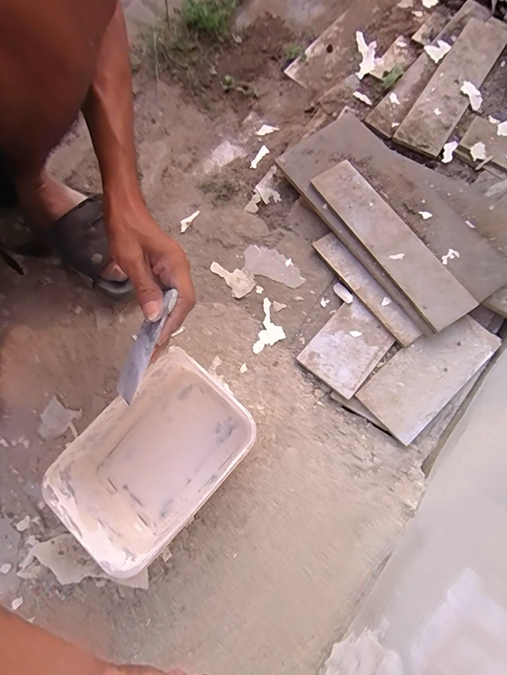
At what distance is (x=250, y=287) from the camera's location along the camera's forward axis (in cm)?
50.9

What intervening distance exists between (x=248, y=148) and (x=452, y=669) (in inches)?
26.75

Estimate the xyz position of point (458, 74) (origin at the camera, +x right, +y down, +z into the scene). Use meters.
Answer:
(0.340, -0.438, 0.572)

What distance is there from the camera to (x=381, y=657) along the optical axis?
30.3cm

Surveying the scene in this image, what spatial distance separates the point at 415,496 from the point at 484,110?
61.9 centimetres

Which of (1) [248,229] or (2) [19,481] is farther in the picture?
(1) [248,229]

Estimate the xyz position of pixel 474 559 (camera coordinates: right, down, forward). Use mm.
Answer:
(180, 182, 281)

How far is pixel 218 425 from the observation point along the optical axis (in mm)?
429

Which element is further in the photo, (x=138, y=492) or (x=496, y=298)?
(x=496, y=298)

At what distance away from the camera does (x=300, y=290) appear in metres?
0.50

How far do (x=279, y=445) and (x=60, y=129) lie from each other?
39.4cm

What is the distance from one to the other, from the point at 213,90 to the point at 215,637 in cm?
81.6

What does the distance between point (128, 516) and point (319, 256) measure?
0.42 m

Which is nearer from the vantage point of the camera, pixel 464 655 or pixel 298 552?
pixel 464 655

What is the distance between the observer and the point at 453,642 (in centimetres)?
25.2

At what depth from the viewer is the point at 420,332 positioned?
0.46 meters

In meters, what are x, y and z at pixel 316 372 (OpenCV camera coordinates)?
(0.083, 0.046, 0.455)

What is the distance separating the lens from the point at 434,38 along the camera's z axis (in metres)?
0.63

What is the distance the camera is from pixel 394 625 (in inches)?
12.36

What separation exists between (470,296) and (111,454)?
49.9 cm

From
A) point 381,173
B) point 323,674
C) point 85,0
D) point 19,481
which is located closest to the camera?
point 85,0

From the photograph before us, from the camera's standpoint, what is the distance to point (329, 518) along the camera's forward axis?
40.4cm

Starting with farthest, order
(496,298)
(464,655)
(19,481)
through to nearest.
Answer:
1. (496,298)
2. (19,481)
3. (464,655)
